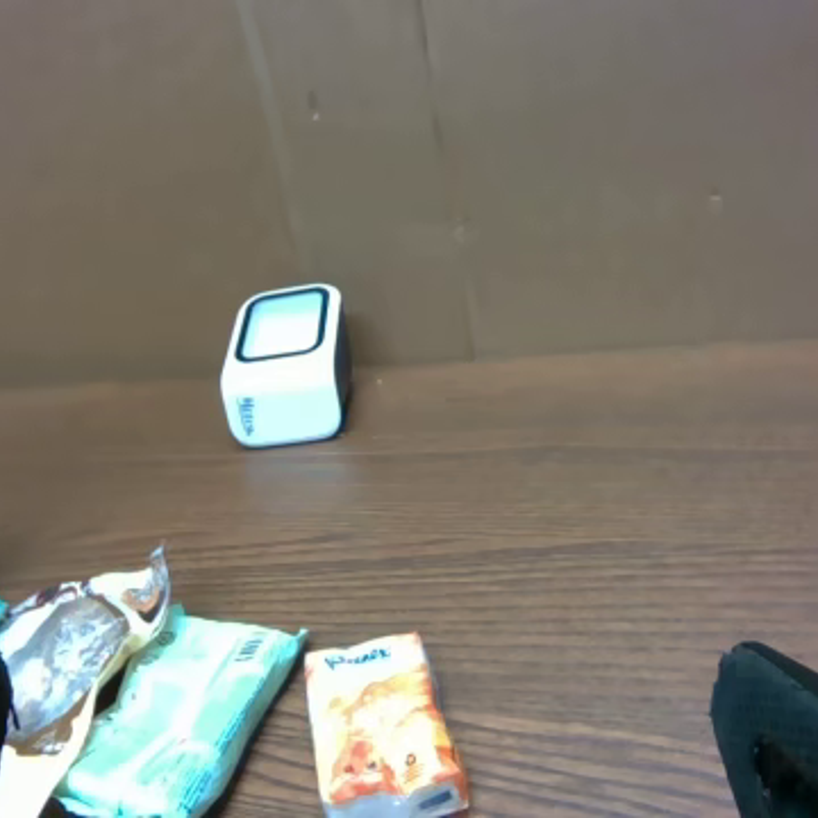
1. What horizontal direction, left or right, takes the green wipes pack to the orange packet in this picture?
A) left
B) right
B)
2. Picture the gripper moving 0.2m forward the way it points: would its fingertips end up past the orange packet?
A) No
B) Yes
B)
